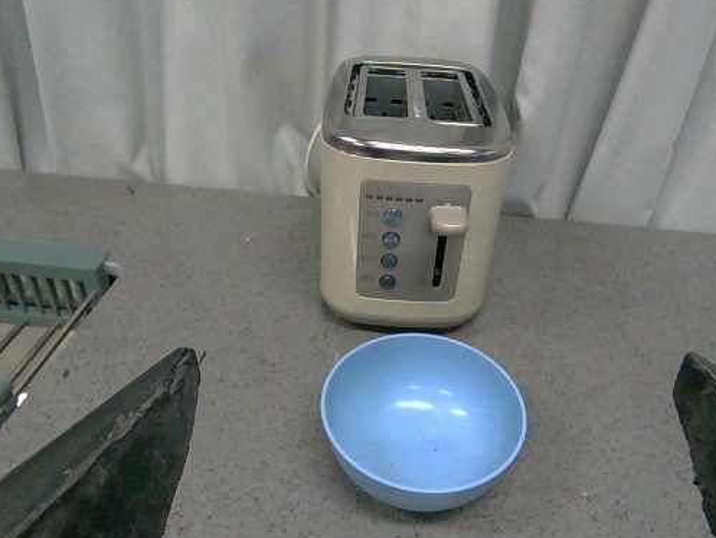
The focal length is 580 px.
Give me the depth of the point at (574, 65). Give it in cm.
59.1 centimeters.
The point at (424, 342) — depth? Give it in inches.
17.1 inches.
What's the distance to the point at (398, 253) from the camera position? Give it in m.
0.461 meters.
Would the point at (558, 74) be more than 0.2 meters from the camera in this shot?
Yes.
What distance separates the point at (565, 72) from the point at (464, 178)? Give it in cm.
25.8 centimeters.
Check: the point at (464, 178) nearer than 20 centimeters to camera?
No.
